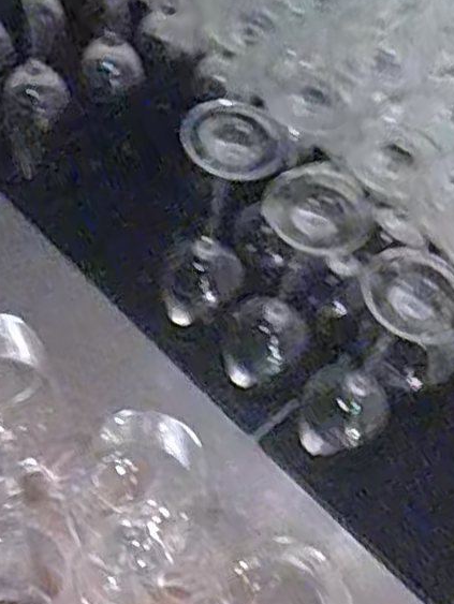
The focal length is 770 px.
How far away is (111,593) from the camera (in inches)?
22.14

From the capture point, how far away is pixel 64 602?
1.816ft

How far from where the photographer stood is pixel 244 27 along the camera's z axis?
73.1 cm

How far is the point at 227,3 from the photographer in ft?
2.431

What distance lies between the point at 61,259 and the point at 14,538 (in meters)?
0.276

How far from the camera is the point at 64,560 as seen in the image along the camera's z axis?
1.868ft

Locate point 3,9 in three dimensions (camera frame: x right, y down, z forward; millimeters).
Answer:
(-193, -246, 696)

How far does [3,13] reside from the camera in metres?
0.700

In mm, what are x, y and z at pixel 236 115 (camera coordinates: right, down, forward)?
(5, -127, 568)

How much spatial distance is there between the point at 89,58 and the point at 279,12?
6.73 inches

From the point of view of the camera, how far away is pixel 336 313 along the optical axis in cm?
66.2

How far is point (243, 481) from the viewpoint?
0.652m

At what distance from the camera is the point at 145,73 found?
2.478ft

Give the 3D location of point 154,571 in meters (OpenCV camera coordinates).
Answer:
(-0.057, 0.210, 0.576)
